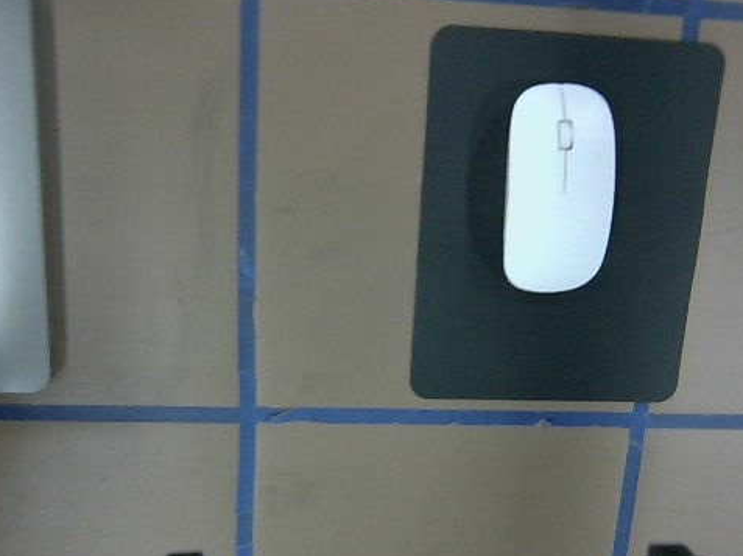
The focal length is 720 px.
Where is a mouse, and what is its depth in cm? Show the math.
Location: (559, 147)
Edges: (555, 291), (565, 83)
Size in pixels = √((565 - 555)² + (291 - 83)²) = 208 px
Actual size ≈ 11.0 cm
Distance from the camera = focal length · actual size / size in pixels = 720 · 11.0 / 208 = 38.1 cm
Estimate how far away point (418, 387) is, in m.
0.418
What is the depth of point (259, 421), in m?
0.414
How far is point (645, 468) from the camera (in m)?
0.446
